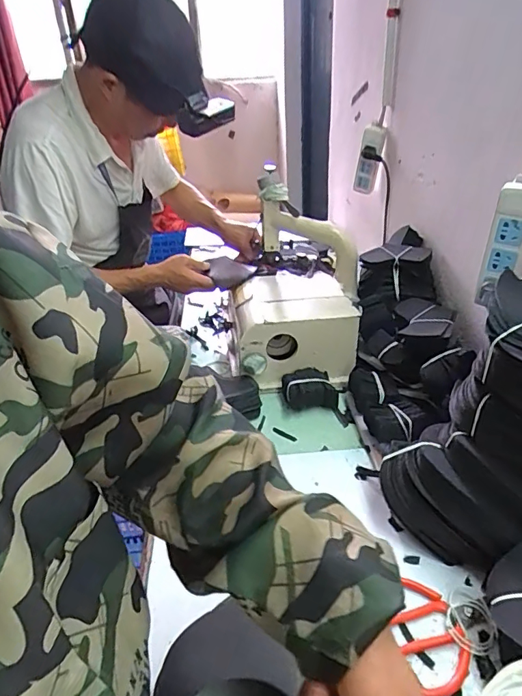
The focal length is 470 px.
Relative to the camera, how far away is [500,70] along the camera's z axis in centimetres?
57.2

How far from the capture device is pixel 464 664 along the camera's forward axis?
0.48 m

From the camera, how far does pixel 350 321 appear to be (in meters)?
0.85

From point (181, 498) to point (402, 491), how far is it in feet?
1.16

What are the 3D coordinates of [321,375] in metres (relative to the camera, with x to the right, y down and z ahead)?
(0.111, 0.051, 0.872)

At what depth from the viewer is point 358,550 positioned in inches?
12.26

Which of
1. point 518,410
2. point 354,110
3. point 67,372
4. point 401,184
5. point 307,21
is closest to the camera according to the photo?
point 67,372

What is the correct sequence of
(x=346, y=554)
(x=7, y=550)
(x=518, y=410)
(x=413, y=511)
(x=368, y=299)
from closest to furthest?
(x=7, y=550), (x=346, y=554), (x=518, y=410), (x=413, y=511), (x=368, y=299)

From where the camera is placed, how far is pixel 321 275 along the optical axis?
1.01m

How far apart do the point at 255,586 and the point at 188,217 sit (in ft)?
3.23

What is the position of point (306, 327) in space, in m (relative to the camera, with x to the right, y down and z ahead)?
(0.082, -0.038, 0.859)

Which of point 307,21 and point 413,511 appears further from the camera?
point 307,21

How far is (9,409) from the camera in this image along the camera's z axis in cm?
24.8

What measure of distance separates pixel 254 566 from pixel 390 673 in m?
0.10

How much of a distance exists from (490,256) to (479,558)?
0.39 meters

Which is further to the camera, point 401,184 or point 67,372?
point 401,184

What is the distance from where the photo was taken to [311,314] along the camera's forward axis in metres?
0.88

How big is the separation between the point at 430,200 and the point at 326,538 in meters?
0.90

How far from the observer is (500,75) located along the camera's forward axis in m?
0.59

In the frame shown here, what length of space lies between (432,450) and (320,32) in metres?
2.22

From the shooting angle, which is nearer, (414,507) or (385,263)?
(414,507)

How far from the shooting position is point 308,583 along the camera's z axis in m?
0.30

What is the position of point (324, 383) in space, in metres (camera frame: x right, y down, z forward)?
(0.113, 0.063, 0.845)
